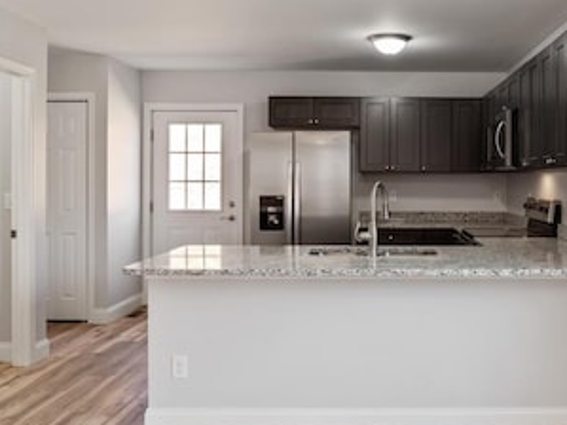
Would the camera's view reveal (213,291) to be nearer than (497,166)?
Yes

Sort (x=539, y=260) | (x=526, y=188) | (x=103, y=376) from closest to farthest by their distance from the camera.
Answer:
(x=539, y=260) → (x=103, y=376) → (x=526, y=188)

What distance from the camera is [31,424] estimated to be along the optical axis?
3940mm

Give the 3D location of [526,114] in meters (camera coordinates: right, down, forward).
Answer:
(1.65, -0.66, 4.42)

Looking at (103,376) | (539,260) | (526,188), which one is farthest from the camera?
(526,188)

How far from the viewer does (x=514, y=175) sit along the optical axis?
20.6 feet

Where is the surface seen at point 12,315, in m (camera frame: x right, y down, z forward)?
(-1.87, 0.71, 5.20)

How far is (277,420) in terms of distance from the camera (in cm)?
356

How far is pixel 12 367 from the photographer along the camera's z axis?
5152mm

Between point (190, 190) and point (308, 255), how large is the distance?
337cm

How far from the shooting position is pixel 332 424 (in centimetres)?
353

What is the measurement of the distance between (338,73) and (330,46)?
3.91 feet

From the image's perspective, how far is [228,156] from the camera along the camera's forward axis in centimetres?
692

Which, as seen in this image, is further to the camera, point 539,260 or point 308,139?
point 308,139

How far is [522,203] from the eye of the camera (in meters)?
6.03

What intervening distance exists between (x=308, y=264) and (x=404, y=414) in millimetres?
911

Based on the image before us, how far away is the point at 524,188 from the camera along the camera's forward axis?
5956 millimetres

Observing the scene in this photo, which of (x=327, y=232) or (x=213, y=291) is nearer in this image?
(x=213, y=291)

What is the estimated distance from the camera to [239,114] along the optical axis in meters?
6.86

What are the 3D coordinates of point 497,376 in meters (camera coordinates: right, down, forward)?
(1.10, 0.84, 3.42)

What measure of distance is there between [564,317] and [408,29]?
2446mm

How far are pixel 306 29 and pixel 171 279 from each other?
7.42ft

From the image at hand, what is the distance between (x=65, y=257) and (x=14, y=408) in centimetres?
259
